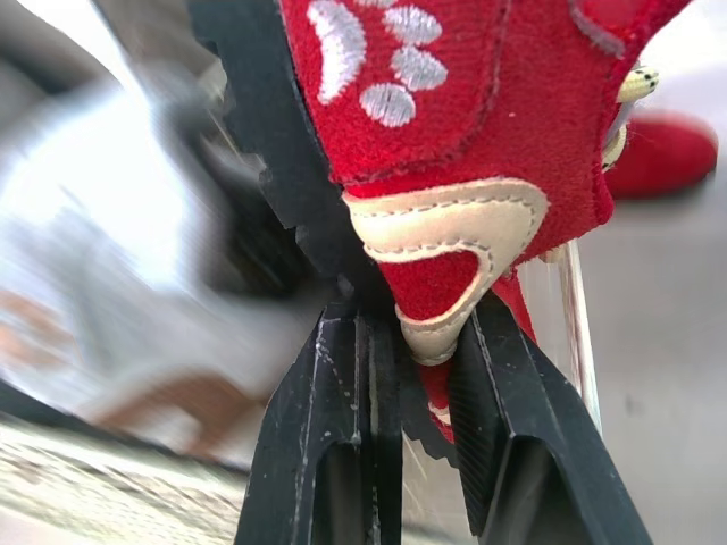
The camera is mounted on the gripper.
* **measured depth of the spot at [585, 195]:** 6.5 cm
* **the spot at [514, 235] observed depth:** 6.2 cm
* **sensor-to-spot at [334, 342] distance:** 7.0 cm
* **the spot at [459, 357] camera range:** 7.3 cm
